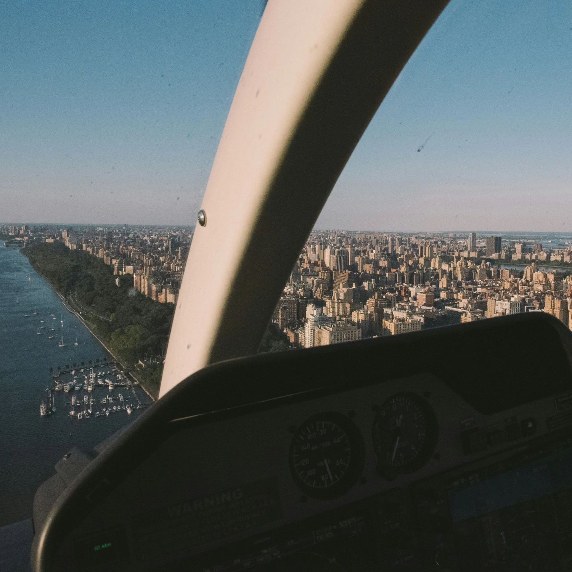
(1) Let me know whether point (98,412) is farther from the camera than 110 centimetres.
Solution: No
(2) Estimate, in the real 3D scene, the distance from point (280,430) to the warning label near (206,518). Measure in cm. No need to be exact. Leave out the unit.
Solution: 9
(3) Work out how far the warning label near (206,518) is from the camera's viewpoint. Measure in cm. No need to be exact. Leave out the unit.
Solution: 52
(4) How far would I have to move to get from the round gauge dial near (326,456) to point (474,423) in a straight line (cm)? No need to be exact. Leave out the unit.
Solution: 17
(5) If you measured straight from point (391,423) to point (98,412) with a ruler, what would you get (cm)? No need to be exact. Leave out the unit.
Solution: 32
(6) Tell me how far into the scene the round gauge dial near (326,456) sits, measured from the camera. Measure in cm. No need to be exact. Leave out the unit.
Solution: 58
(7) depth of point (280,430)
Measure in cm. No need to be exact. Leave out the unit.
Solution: 56
